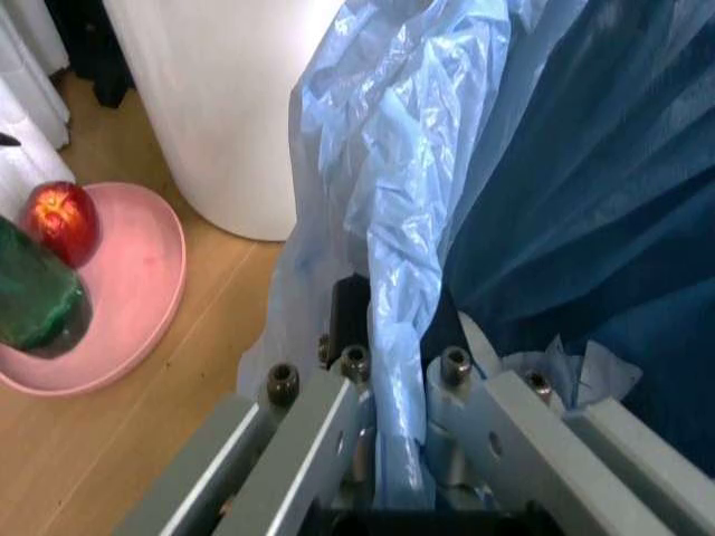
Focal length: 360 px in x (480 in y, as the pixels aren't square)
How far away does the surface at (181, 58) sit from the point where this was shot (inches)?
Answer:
12.2
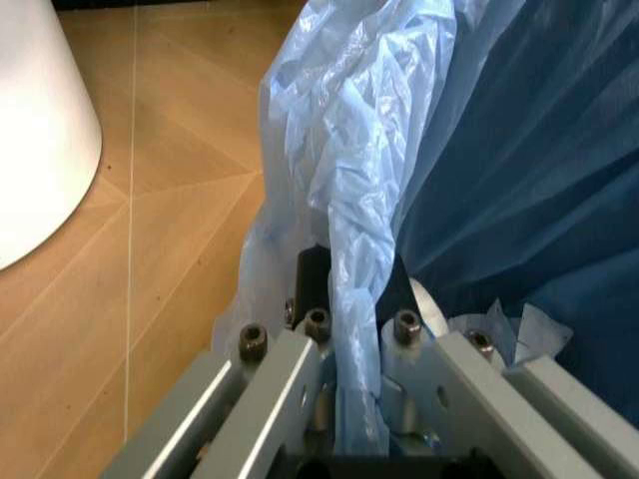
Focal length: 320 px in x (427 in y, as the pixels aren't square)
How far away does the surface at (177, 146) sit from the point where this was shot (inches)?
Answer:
22.1
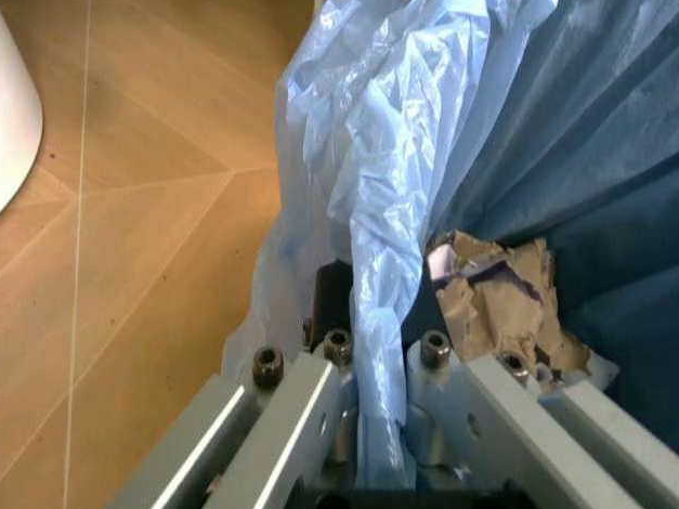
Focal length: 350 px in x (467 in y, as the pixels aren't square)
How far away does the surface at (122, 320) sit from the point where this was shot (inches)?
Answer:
15.6
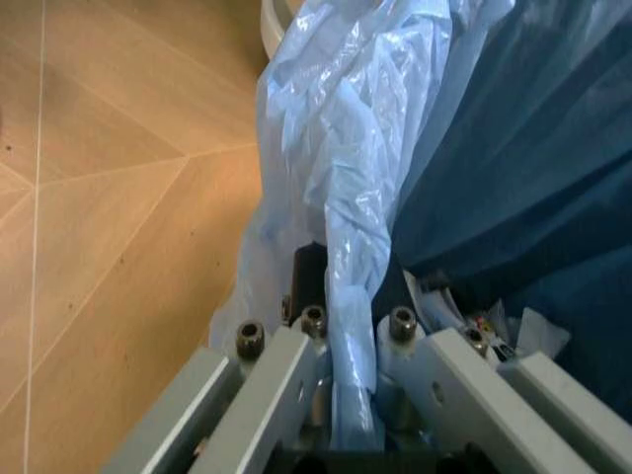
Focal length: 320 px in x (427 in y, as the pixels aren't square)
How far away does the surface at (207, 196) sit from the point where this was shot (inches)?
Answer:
18.3
